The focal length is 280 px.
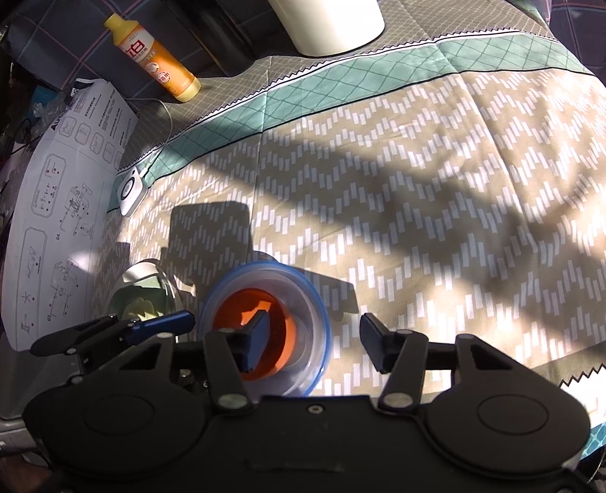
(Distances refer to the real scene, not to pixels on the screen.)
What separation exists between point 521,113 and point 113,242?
0.573m

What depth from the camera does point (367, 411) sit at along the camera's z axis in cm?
5.4

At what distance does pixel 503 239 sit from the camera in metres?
0.169

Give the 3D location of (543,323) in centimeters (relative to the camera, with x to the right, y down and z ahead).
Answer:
(15.8, 5.1, 14.2)

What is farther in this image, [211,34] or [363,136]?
[211,34]

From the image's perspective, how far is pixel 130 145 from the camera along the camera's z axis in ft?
1.587

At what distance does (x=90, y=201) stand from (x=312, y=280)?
0.468m

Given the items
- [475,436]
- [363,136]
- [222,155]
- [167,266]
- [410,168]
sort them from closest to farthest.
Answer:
[475,436]
[410,168]
[363,136]
[167,266]
[222,155]

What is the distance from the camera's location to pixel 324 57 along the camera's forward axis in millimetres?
331

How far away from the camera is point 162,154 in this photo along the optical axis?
39.8 centimetres

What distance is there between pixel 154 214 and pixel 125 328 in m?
0.234

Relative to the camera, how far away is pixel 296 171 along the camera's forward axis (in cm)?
27.0

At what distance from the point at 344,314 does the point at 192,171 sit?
10.74 inches

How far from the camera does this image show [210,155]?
0.334 metres

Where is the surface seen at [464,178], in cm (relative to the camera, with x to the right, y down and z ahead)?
(11.9, -5.7, 19.6)

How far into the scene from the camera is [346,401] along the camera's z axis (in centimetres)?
5.7

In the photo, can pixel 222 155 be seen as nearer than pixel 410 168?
No

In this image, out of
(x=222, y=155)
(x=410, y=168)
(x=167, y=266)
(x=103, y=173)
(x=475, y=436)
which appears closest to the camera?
(x=475, y=436)

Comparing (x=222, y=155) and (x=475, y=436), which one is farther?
(x=222, y=155)

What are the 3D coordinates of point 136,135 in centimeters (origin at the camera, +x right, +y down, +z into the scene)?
(-38.7, -24.9, 48.8)

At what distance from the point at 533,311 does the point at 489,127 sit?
162 mm

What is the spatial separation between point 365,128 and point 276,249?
146 millimetres

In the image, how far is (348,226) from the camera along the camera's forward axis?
22.5 cm
